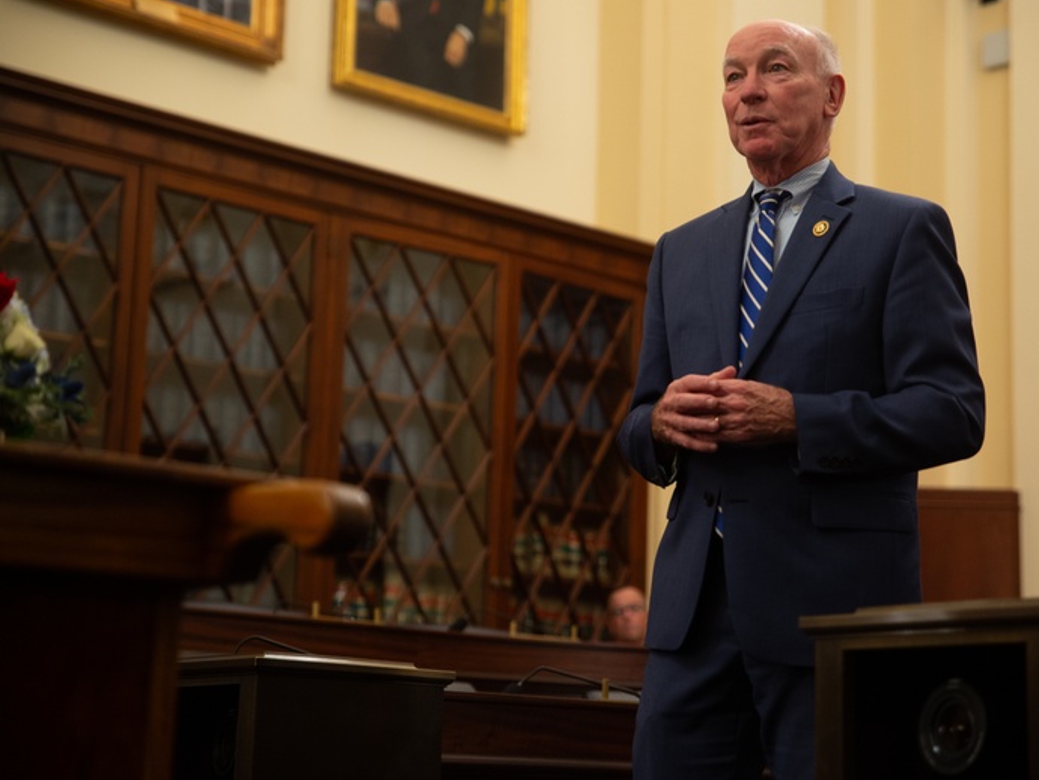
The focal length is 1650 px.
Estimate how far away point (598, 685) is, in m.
4.180
